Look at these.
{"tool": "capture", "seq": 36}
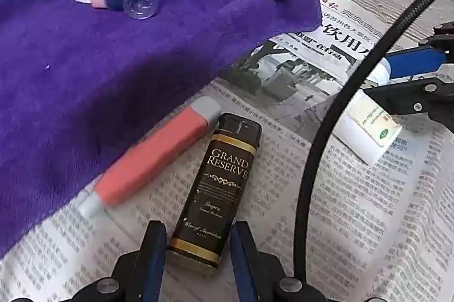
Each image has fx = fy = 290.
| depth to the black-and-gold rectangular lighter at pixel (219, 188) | 12.8 cm |
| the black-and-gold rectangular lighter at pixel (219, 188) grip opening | 2.2 cm |
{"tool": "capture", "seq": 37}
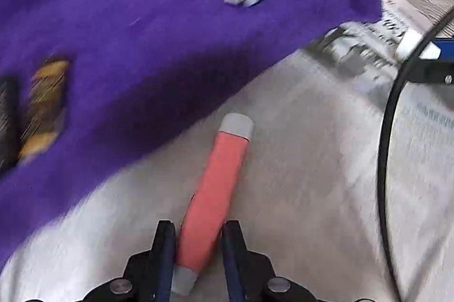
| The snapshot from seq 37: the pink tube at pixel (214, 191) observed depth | 12.7 cm |
